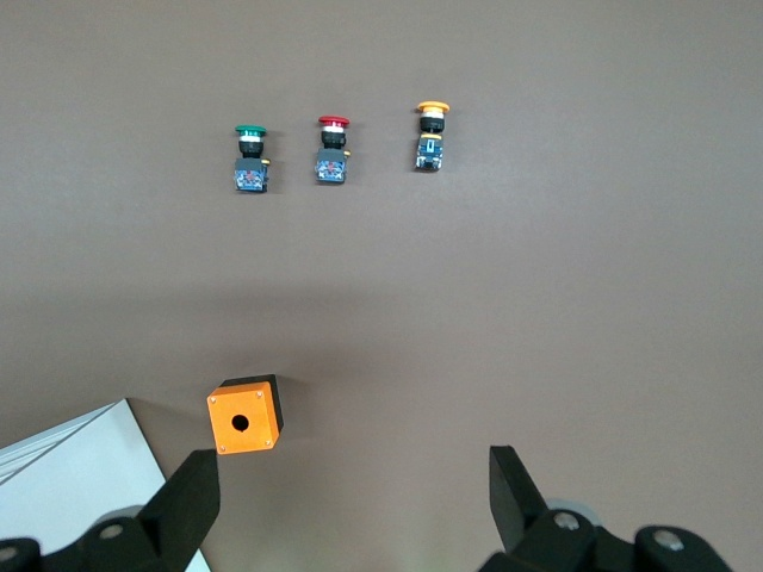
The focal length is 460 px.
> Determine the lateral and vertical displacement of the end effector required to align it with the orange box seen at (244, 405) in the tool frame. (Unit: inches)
left: 6.2, then down: 5.2
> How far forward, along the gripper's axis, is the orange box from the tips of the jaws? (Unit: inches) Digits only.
15.5
